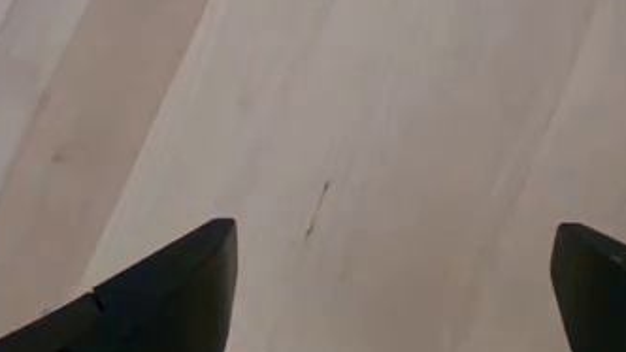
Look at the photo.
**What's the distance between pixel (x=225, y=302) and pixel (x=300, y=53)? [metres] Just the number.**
0.146

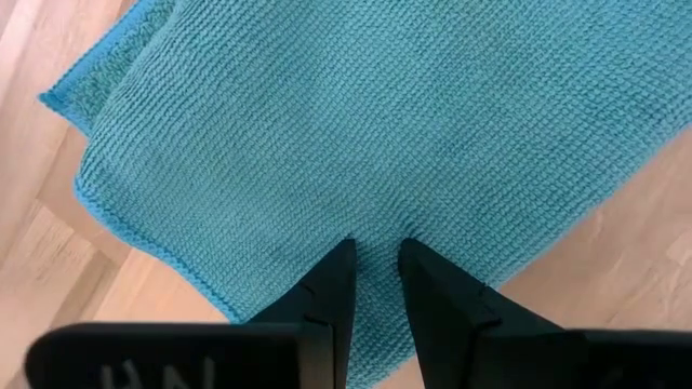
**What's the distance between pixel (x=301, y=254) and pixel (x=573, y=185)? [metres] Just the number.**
0.081

